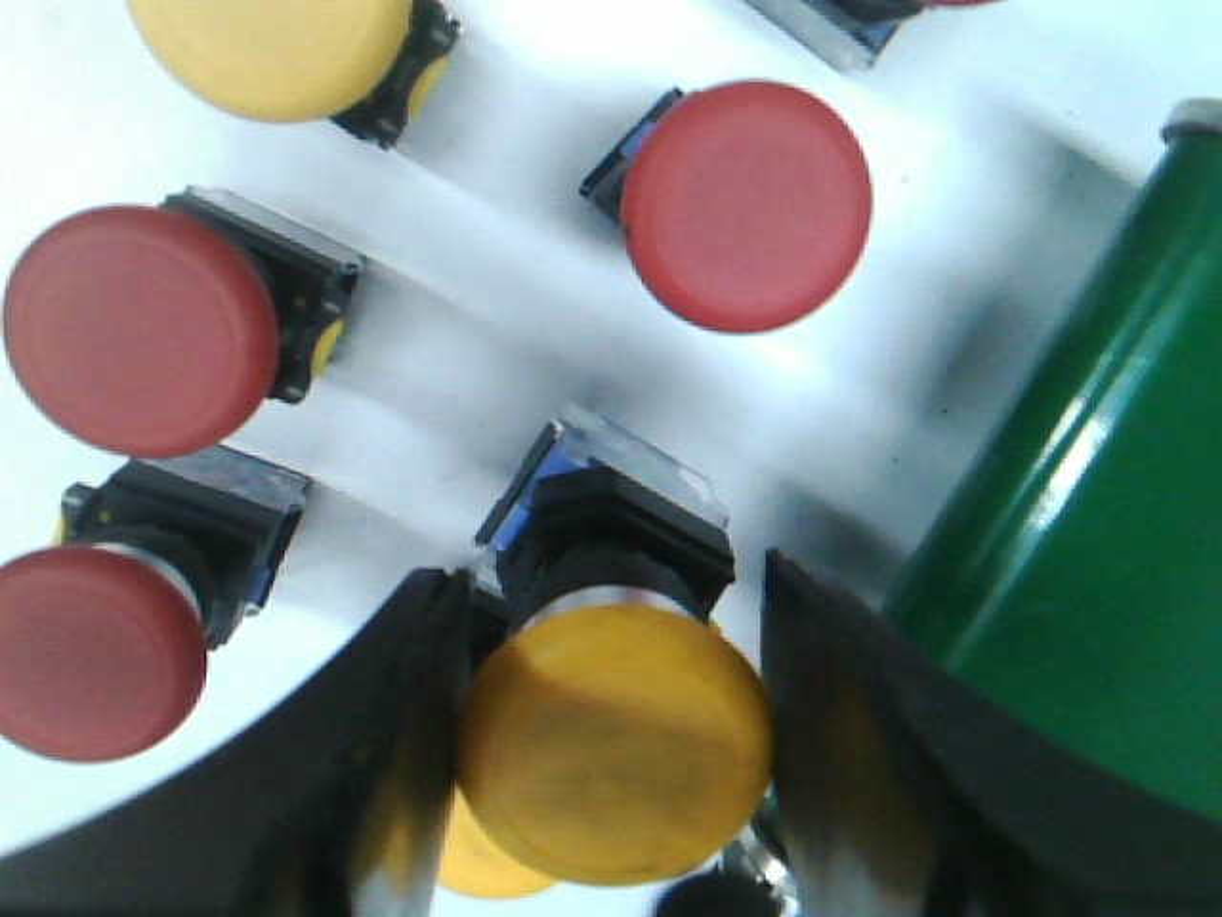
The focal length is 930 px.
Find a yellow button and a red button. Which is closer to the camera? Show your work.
Yellow button: pixel (617, 725), depth ≈ 10.7 cm
Red button: pixel (745, 214), depth ≈ 14.1 cm
Depths: 10.7 < 14.1
Closer to the camera: yellow button
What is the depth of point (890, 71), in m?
0.212
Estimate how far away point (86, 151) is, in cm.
20.1
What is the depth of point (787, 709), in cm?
11.7
